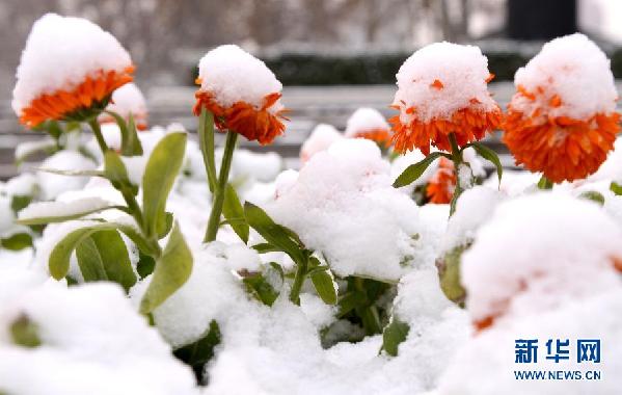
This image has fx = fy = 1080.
gripper opening for the green stem at pixel (220, 187) (cm): 0.6
the green leaf at pixel (161, 178) length (cm): 5.2
est. length of the orange flower at pixel (75, 99) (cm): 6.1
the green stem at pixel (220, 187) → the green leaf at pixel (161, 178) length (cm): 6.3
